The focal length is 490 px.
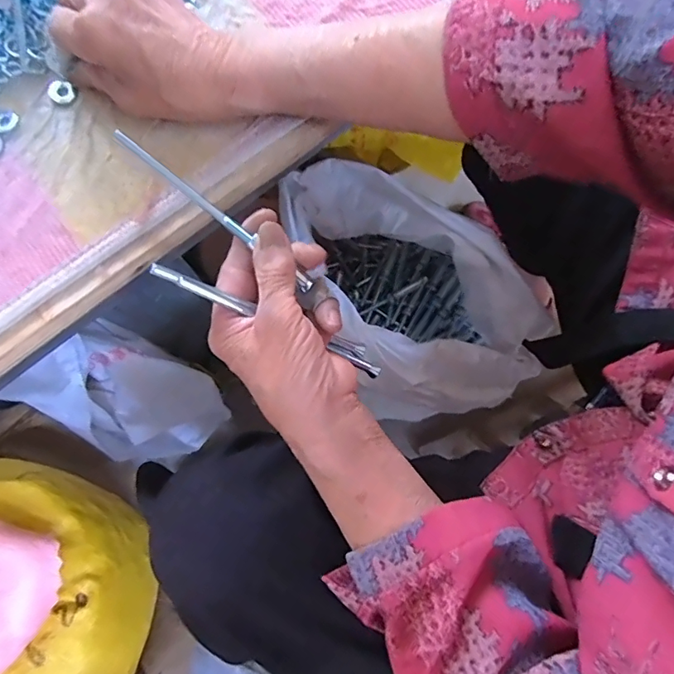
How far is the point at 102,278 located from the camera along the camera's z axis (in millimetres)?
318

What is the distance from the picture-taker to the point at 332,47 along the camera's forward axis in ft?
0.902

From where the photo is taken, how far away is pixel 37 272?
1.044 ft

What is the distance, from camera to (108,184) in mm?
328

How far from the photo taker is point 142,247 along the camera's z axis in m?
0.320

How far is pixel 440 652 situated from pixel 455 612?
0.023 m

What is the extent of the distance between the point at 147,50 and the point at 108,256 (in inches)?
4.99

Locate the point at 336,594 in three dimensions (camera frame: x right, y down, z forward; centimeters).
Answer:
(0.0, 15.0, 28.3)

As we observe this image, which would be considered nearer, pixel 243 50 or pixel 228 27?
pixel 243 50

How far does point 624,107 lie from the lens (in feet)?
0.752

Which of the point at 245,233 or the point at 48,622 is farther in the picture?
the point at 48,622

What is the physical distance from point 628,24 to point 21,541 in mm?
476

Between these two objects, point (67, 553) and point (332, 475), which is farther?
point (67, 553)

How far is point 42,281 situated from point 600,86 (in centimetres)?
33.8

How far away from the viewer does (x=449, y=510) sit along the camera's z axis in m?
0.287

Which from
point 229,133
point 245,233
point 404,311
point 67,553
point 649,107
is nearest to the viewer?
point 649,107

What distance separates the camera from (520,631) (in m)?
0.267

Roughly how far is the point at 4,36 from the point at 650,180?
1.423 feet

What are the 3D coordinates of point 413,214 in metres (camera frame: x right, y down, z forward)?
(0.087, -0.140, 0.554)

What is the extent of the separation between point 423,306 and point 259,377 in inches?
16.98

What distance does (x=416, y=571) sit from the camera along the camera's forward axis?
268mm

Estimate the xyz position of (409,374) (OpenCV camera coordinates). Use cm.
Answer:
(6.9, 3.6, 46.1)

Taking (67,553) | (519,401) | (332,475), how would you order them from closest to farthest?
1. (332,475)
2. (67,553)
3. (519,401)
